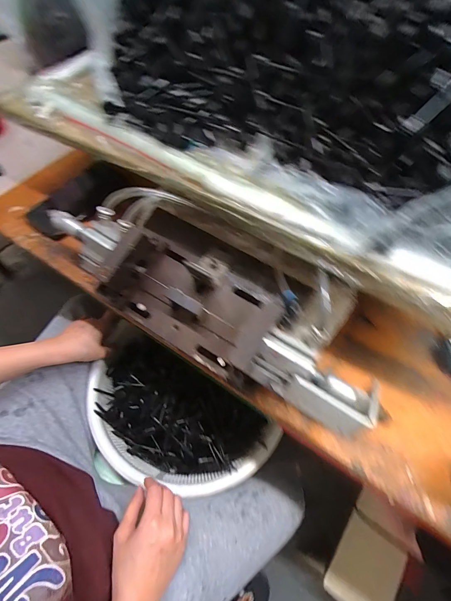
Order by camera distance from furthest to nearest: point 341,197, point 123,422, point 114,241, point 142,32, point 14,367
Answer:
point 123,422, point 14,367, point 142,32, point 114,241, point 341,197

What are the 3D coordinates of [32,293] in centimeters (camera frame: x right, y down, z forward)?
(-85.5, -3.0, 129.6)

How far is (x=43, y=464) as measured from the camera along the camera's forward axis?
378mm

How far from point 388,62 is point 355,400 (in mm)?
353

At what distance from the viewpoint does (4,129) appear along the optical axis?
1.885 ft

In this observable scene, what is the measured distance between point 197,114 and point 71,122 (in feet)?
0.542

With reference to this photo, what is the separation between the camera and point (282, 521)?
460 mm

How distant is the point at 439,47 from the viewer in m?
0.285

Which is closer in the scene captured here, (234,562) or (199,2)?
(199,2)

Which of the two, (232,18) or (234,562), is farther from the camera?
(234,562)

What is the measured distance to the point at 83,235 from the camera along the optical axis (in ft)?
1.144

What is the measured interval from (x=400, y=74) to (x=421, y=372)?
34.5cm

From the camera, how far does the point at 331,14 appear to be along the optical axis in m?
0.337

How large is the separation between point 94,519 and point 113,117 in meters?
0.483

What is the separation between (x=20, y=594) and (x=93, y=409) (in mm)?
293

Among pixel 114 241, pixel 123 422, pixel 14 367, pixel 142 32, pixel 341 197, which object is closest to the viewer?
pixel 341 197

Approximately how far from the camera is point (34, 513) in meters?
0.261

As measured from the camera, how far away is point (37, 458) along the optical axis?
38.3 cm

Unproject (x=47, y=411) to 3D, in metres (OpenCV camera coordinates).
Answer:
(-0.274, 0.171, 0.450)

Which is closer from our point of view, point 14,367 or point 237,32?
point 237,32

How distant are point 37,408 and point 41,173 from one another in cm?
46.1

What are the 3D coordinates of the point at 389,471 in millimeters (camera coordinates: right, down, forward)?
(178, 186, 318)

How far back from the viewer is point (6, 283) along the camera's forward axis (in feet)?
4.160
